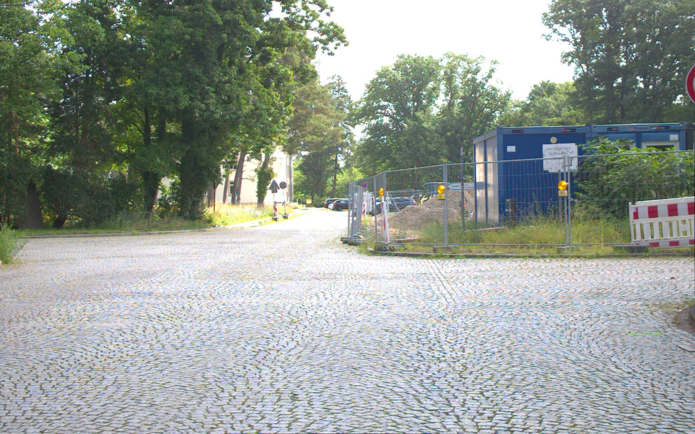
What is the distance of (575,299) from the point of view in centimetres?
1772

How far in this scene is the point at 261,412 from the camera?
8685mm

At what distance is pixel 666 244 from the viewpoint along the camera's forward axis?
24808 mm

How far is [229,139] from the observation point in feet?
213

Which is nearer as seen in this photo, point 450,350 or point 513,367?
point 513,367

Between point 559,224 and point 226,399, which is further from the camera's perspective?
point 559,224

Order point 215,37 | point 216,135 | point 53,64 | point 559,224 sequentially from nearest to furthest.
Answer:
point 559,224
point 53,64
point 215,37
point 216,135

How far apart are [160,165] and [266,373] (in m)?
52.9

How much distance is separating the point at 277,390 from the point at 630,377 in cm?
303

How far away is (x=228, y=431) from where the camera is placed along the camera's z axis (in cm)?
799

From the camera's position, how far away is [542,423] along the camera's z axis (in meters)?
8.21

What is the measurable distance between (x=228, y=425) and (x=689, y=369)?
4927 mm

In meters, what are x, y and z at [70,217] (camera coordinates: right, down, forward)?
(-14.01, 0.24, 63.12)

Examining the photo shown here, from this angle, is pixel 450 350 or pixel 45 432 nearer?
pixel 45 432

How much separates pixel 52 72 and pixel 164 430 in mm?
49114

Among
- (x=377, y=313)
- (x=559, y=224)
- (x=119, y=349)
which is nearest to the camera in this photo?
(x=119, y=349)

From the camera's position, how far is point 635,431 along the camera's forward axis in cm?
793

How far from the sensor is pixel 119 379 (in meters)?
9.97

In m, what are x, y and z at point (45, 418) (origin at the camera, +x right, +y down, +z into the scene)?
(-1.99, 1.37, 8.25)

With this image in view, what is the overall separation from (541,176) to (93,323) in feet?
62.9

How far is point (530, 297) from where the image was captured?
58.7 feet

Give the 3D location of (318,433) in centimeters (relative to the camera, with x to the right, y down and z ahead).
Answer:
(-17, 138, 781)

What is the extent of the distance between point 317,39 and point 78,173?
1461cm
